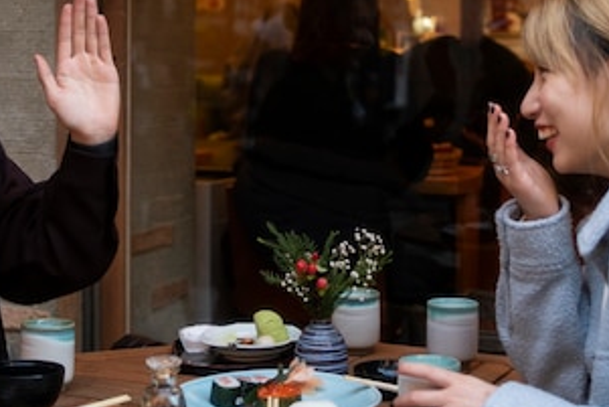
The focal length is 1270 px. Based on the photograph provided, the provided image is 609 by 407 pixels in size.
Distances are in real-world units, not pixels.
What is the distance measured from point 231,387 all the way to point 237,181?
2568 mm

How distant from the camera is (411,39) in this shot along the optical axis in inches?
305

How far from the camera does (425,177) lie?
16.4 ft

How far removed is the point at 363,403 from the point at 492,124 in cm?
56

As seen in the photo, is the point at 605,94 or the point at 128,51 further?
the point at 128,51

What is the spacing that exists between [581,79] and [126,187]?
2.04 metres

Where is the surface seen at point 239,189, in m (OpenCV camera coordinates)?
(-0.23, -0.05, 4.47)

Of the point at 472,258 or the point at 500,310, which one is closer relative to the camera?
the point at 500,310

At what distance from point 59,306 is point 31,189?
1172 millimetres

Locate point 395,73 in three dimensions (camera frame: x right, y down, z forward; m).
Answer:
(0.43, -0.61, 5.92)

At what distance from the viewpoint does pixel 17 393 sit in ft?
6.35

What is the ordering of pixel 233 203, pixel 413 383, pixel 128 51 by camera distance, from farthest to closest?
1. pixel 233 203
2. pixel 128 51
3. pixel 413 383

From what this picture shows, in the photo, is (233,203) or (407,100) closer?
(233,203)

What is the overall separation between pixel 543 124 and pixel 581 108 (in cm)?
8

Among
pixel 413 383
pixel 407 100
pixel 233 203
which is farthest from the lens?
pixel 407 100

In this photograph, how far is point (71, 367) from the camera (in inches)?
87.8

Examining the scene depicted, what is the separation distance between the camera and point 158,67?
13.1 feet

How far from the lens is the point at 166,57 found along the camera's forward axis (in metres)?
4.04

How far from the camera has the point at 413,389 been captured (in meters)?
1.94

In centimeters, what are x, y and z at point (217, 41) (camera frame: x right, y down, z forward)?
(-49, -91, 704)

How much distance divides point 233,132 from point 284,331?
2.88 meters

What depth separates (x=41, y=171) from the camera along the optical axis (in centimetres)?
350

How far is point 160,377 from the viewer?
1783mm
